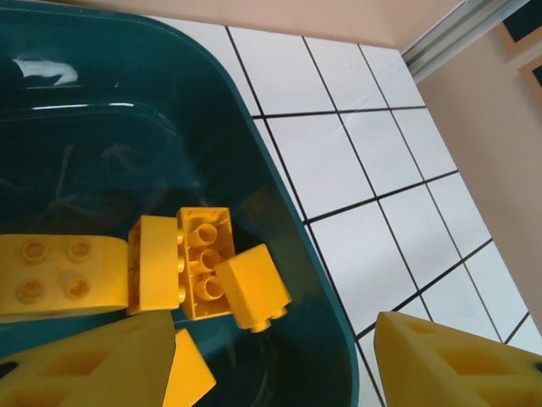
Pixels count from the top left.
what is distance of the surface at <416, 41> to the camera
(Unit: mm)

489 millimeters

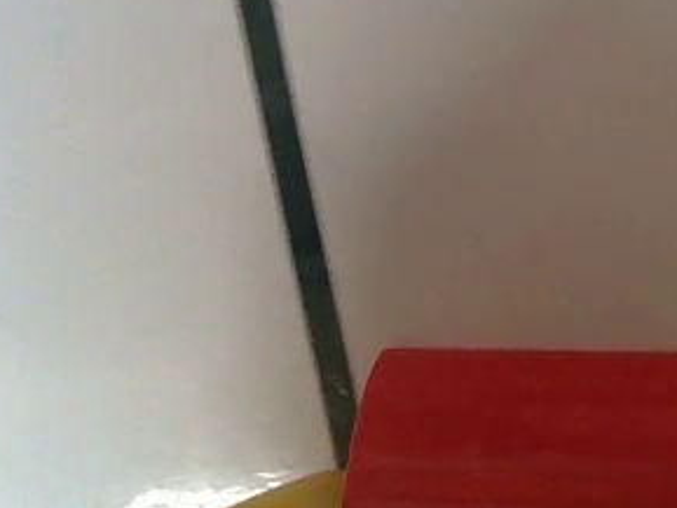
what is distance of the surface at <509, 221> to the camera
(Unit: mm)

90 millimeters

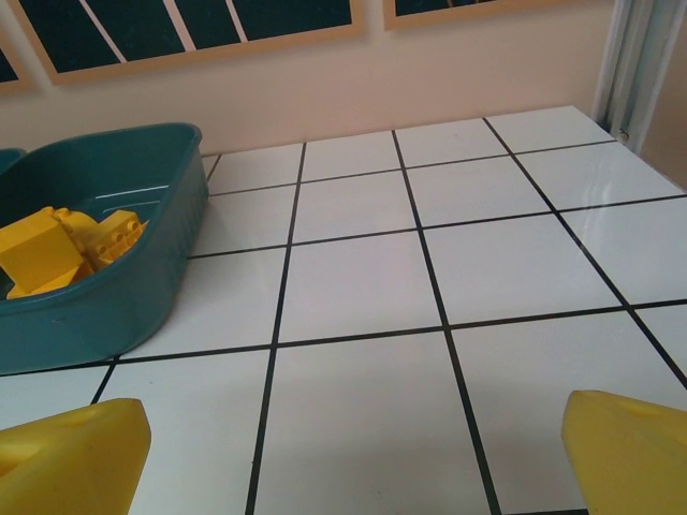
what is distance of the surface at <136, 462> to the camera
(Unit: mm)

89 millimeters

